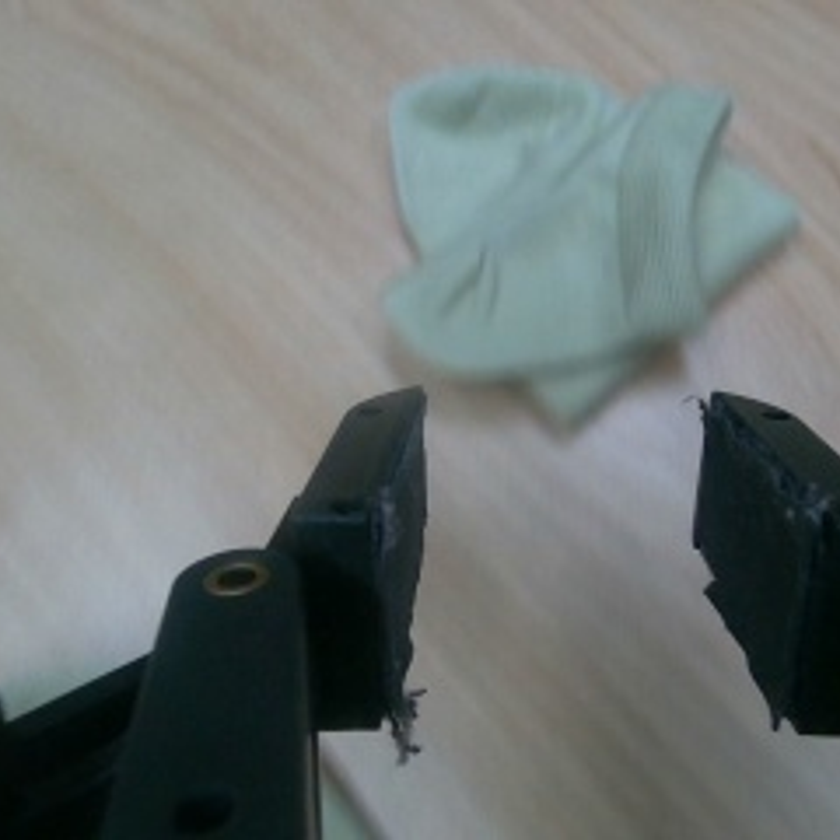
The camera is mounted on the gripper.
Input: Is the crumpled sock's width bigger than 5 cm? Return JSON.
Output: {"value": true}
